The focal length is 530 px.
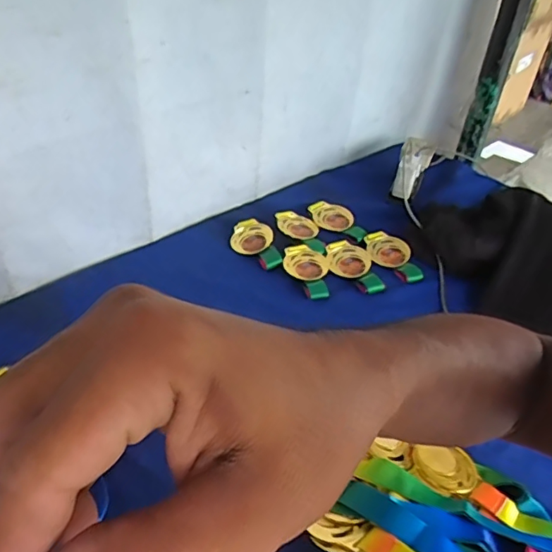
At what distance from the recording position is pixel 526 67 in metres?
2.026

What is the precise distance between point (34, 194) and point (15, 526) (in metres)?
0.577

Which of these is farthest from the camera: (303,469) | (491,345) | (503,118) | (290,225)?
(503,118)

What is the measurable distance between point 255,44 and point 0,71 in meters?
0.332

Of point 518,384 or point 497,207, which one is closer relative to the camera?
point 518,384

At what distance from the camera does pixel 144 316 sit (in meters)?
0.132

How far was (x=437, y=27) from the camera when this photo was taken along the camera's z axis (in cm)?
97.0

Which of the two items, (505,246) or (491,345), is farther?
(505,246)

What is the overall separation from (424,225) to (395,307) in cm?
14.8

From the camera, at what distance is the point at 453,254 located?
739mm

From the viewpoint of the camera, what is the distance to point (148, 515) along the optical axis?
5.06 inches

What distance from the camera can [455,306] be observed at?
2.498 feet

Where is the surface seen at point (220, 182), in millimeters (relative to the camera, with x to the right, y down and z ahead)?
(-86, -145, 820)

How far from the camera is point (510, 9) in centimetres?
79.8

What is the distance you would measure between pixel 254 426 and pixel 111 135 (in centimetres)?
59.5

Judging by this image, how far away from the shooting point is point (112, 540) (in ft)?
0.403

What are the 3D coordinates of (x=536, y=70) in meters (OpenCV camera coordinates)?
(1.018, -0.803, 2.090)

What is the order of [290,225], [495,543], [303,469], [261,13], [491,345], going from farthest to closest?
[290,225] > [261,13] > [495,543] > [491,345] > [303,469]

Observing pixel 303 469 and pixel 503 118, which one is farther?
pixel 503 118

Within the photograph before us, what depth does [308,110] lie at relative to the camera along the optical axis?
34.83 inches

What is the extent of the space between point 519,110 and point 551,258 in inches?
67.13

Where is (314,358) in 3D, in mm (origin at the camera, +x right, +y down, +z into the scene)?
(11, 25, 159)

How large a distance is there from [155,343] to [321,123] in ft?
2.781
